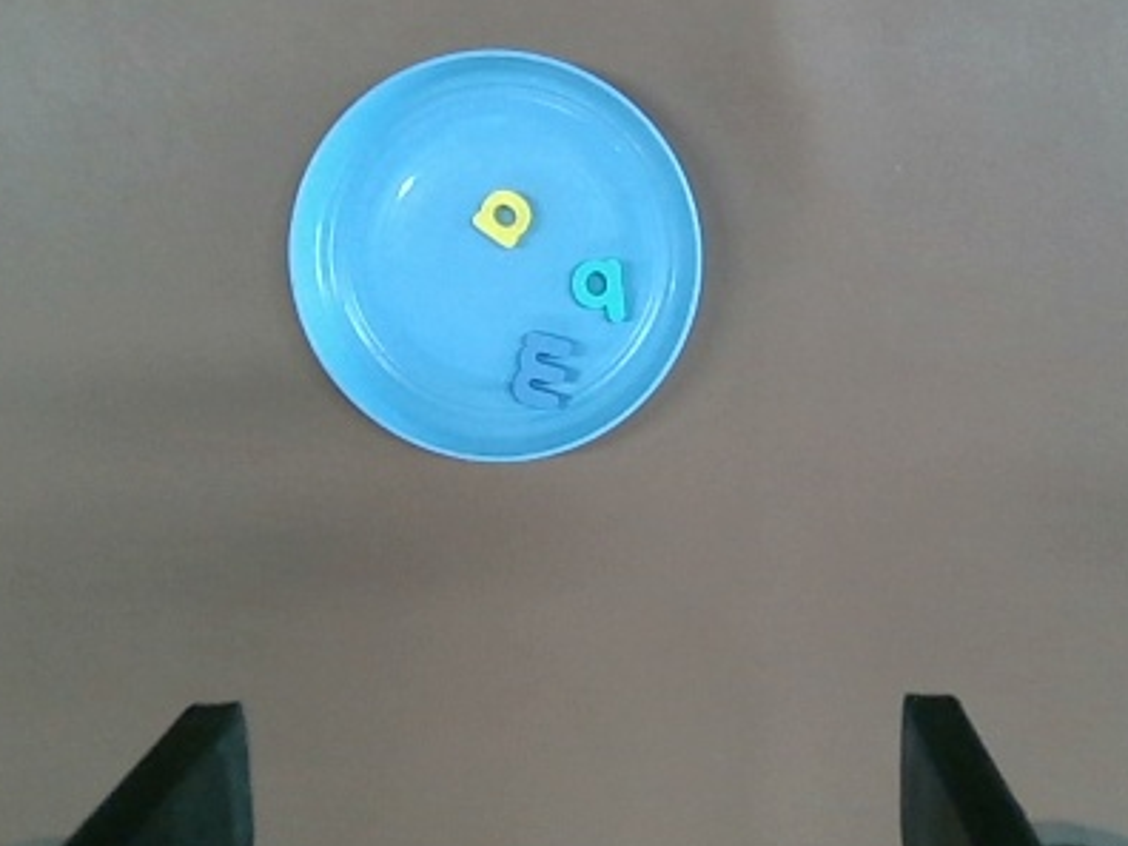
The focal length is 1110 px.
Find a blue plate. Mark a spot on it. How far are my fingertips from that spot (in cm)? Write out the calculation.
Where the fingertips would meet: pixel (580, 720), depth ≈ 16.4 cm
Blue plate: pixel (491, 246), depth ≈ 54.8 cm
Forward = object depth − fingertip depth = 54.8 − 16.4 = 38.4 cm
Right of the fingertips ≈ -6.8 cm
Down from the fingertips ≈ -9.0 cm
Distance = √(forward² + right² + down²) = √(38.4² + (-6.8)² + (-9.0)²) = 40.0 cm
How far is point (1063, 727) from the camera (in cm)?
58.4
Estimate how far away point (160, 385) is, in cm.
56.2
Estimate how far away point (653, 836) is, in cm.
59.2
